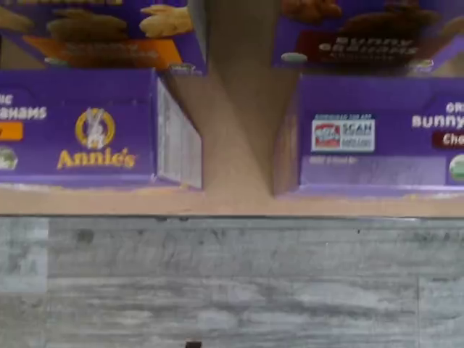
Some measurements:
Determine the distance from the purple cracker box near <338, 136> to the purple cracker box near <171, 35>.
about 16.4 cm
